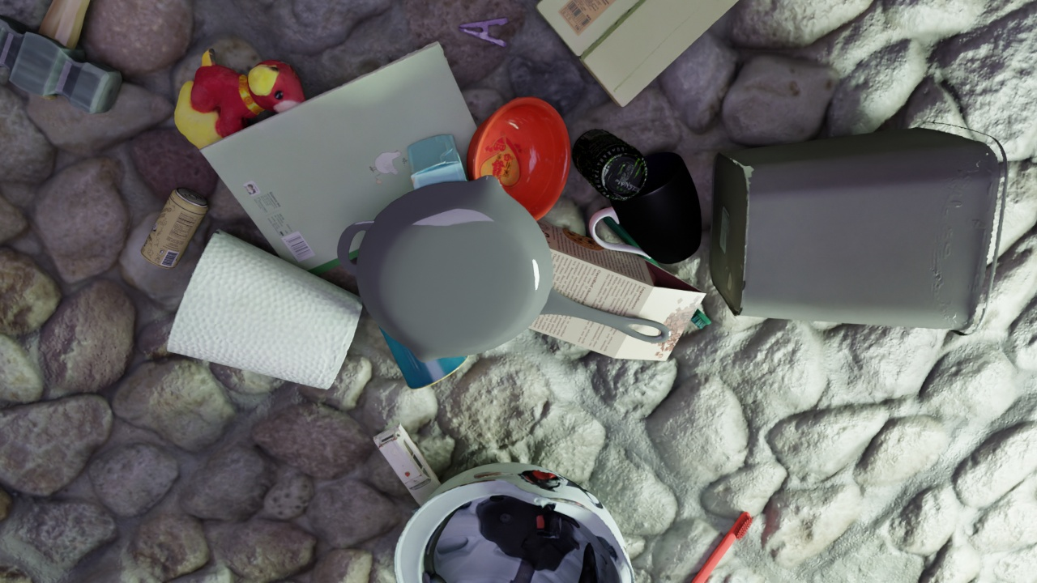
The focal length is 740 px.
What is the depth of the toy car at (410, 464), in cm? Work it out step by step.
Endpoints: (384, 430), (430, 497)
True size ~ 9.6 cm
Apparent size = sqrt((430 - 384)**2 + (497 - 430)**2) = 81 px
Depth = focal length * true size / apparent size = 740 * 9.6 / 81 = 87.7 cm
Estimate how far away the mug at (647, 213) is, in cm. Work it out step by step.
Endpoints: (588, 222), (701, 221)
True size ~ 12.0 cm
Apparent size = sqrt((701 - 588)**2 + (222 - 221)**2) = 113 px
Depth = focal length * true size / apparent size = 740 * 12.0 / 113 = 78.6 cm
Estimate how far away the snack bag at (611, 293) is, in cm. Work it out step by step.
Endpoints: (546, 237), (705, 295)
True size ~ 18.5 cm
Apparent size = sqrt((705 - 546)**2 + (295 - 237)**2) = 169 px
Depth = focal length * true size / apparent size = 740 * 18.5 / 169 = 81.0 cm
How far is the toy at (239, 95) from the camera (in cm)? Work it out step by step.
Endpoints: (174, 122), (292, 68)
True size ~ 12.8 cm
Apparent size = sqrt((292 - 174)**2 + (122 - 68)**2) = 130 px
Depth = focal length * true size / apparent size = 740 * 12.8 / 130 = 72.9 cm
